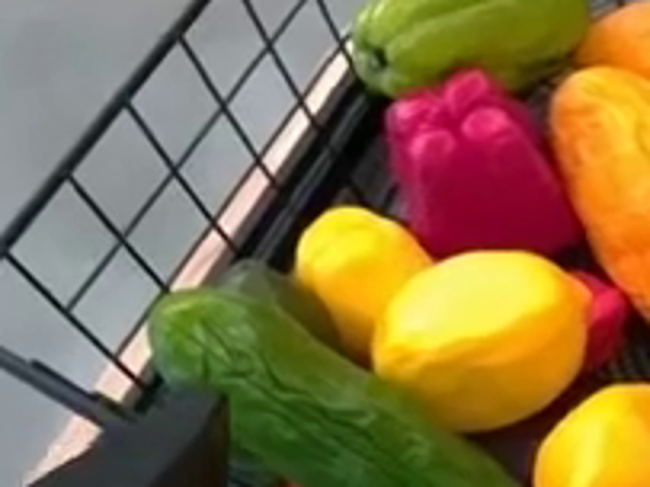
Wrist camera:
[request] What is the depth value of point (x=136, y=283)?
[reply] ~1464 millimeters.
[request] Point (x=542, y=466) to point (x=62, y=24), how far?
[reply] ~1655 millimeters.
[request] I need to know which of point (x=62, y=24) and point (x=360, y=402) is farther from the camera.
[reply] Point (x=62, y=24).
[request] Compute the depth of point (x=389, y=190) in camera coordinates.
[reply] ~420 millimeters.
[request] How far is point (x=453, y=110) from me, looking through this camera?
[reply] ~357 millimeters.
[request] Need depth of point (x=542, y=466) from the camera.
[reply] ~282 millimeters.
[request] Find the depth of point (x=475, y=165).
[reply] ~348 millimeters.
